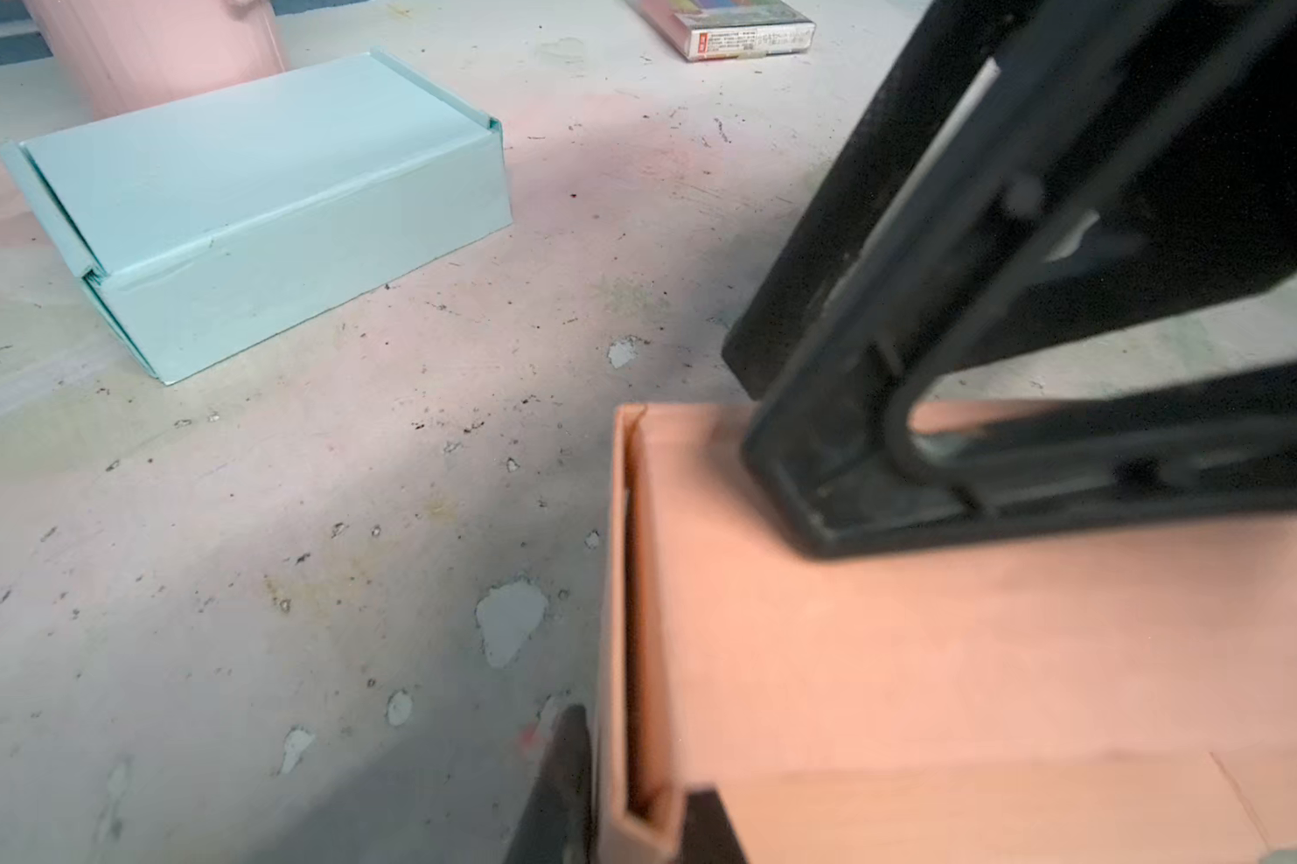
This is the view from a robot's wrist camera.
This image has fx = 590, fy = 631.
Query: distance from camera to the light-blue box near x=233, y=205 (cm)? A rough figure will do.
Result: 20
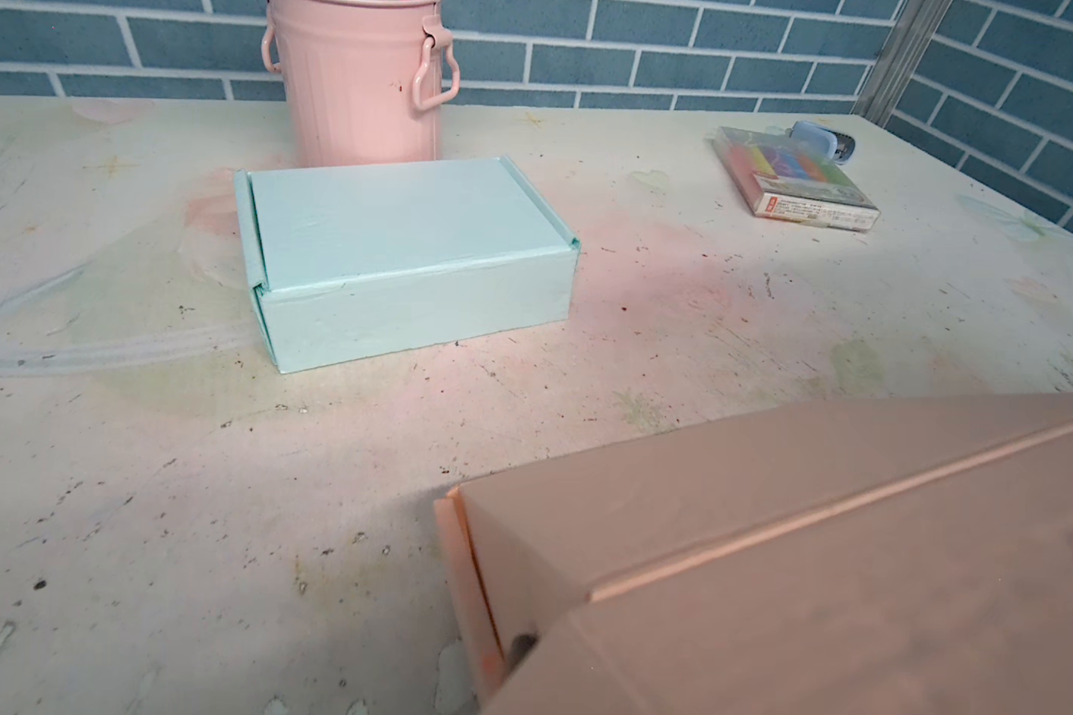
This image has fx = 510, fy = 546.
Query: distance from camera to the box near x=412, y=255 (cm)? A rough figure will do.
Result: 24
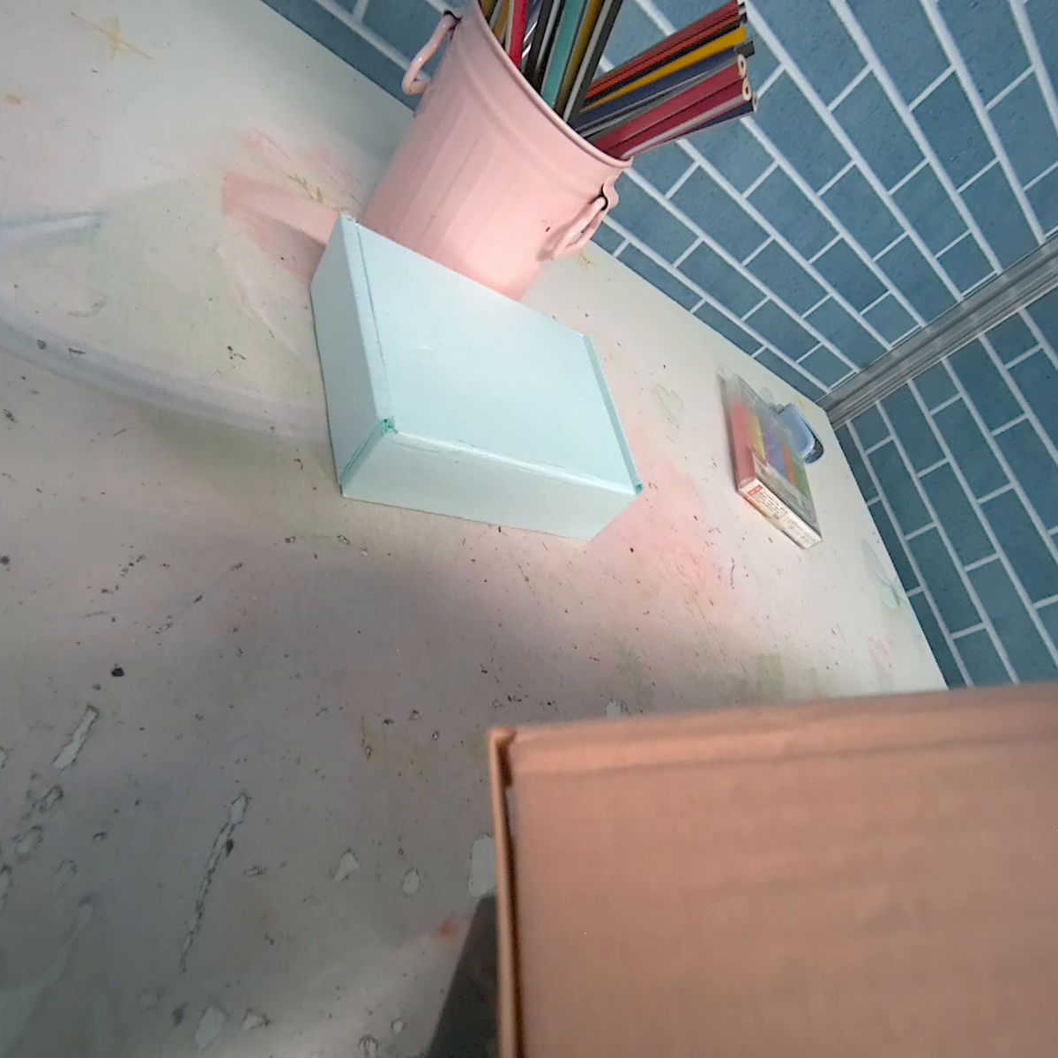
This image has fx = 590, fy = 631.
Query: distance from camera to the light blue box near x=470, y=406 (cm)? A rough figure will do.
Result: 25
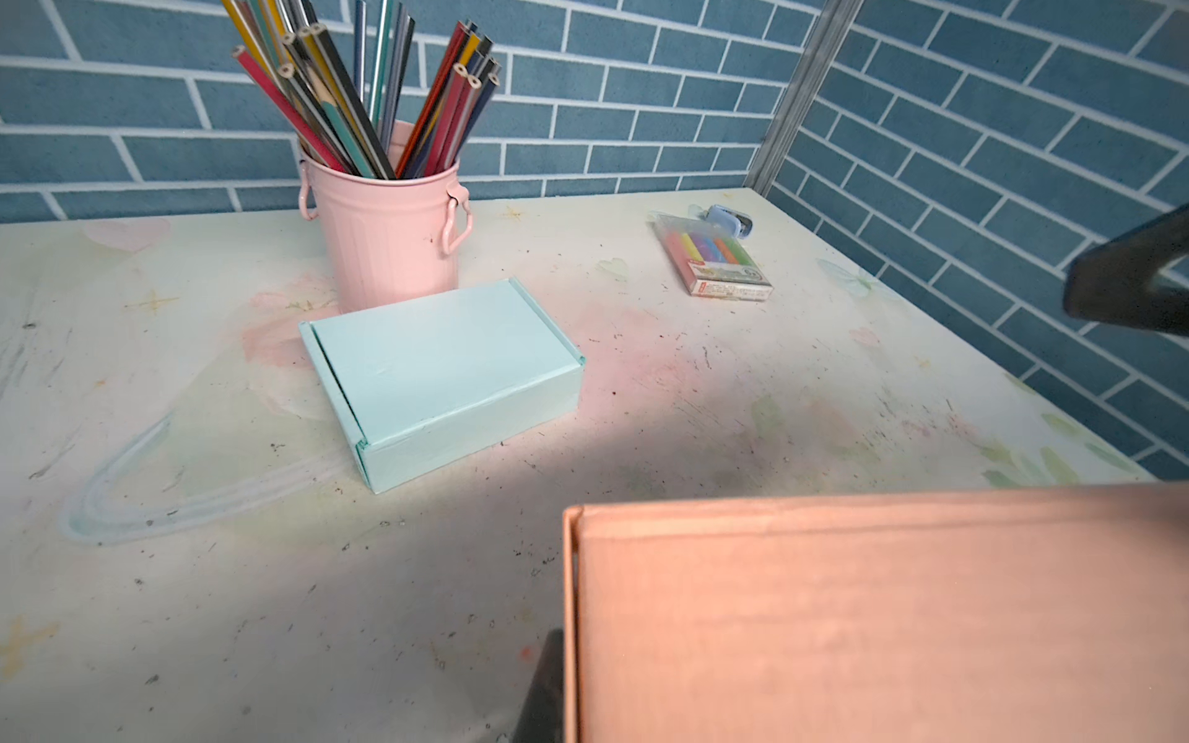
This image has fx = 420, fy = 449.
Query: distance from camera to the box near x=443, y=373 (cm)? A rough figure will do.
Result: 26
